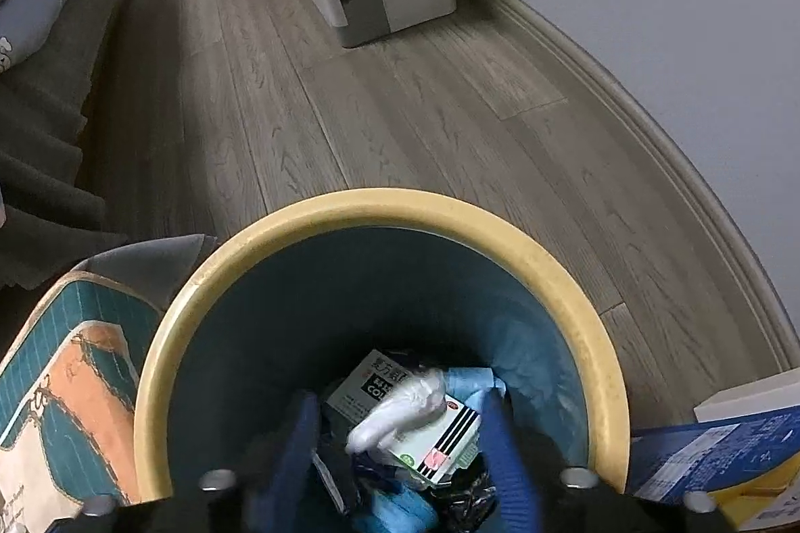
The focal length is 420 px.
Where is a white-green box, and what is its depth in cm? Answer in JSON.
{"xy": [445, 453], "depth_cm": 32.2}
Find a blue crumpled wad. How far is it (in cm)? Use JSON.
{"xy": [397, 517], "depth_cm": 30.9}
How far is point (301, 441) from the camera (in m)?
0.100
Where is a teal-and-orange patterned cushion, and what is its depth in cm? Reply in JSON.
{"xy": [66, 386], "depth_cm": 25.0}
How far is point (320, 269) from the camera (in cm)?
25.5
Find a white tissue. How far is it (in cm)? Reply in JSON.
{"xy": [404, 413], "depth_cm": 34.2}
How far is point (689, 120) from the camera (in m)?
0.352
